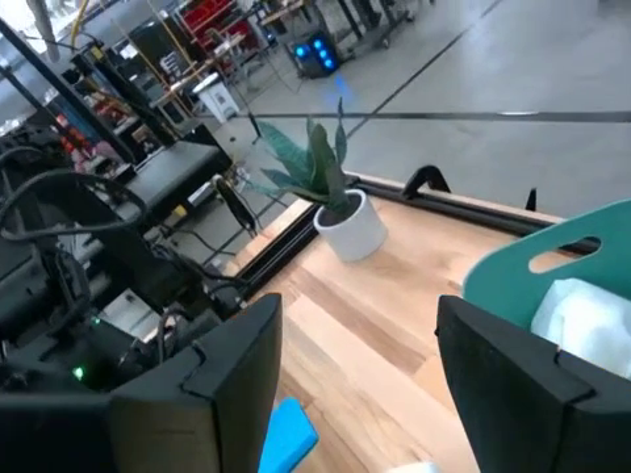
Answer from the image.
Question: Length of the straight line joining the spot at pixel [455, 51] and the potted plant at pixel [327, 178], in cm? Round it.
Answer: 358 centimeters

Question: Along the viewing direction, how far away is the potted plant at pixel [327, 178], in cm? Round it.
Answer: 61 centimeters

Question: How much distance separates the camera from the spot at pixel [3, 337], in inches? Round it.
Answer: 14 inches

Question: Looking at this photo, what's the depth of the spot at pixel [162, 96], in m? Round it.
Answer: 5.29 meters

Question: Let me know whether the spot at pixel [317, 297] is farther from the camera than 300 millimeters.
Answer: yes

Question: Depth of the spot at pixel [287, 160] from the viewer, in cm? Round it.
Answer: 65 centimeters

